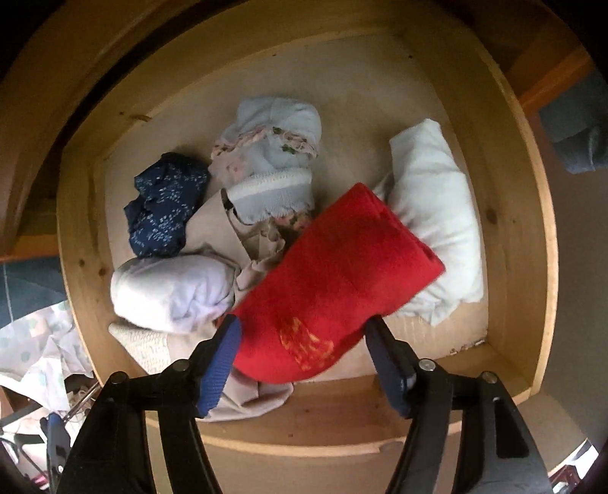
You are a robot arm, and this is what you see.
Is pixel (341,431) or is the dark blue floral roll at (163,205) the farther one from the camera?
the dark blue floral roll at (163,205)
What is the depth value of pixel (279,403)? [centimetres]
15.6 cm
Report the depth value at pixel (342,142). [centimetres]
16.4 cm
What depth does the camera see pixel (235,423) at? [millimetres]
138 mm
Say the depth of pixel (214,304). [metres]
0.160 m
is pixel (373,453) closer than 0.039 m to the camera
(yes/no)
no
